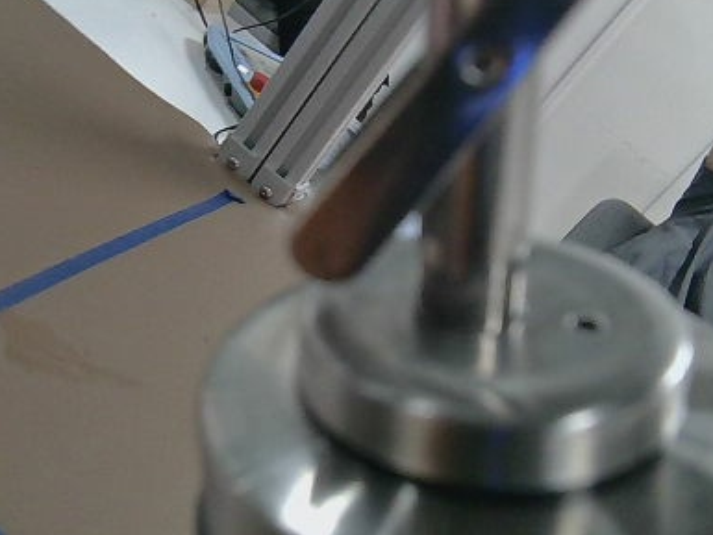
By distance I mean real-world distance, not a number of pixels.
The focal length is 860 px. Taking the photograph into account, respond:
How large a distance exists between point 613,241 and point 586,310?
5.475 feet

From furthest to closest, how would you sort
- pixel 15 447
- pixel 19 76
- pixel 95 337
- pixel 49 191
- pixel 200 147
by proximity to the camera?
pixel 200 147, pixel 19 76, pixel 49 191, pixel 95 337, pixel 15 447

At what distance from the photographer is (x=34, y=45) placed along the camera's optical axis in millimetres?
616

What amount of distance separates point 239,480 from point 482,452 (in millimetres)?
30

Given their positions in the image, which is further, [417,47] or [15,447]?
[417,47]

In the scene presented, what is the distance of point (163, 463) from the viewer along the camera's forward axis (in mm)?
375

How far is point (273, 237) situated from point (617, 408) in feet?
1.693

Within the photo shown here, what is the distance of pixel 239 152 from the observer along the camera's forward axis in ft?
2.082

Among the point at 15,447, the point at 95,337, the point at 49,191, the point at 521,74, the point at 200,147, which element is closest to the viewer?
the point at 521,74

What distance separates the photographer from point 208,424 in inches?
4.51

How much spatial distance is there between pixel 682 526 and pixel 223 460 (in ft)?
0.187

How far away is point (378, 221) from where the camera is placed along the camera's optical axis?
0.350 feet

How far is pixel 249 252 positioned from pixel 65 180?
0.128m

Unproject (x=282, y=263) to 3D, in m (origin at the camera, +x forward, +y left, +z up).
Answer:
(0.592, 0.051, 0.002)

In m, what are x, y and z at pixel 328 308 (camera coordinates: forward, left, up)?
(0.119, 0.004, -0.006)

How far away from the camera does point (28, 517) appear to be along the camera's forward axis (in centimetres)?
31.2

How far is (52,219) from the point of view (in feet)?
1.528

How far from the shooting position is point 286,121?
2.032ft

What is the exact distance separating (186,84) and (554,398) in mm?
967

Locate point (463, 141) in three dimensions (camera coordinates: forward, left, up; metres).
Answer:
(0.103, -0.013, 0.015)

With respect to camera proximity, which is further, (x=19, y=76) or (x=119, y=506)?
(x=19, y=76)

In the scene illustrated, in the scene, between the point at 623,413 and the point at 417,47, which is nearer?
the point at 623,413

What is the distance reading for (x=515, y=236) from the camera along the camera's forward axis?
0.112 metres
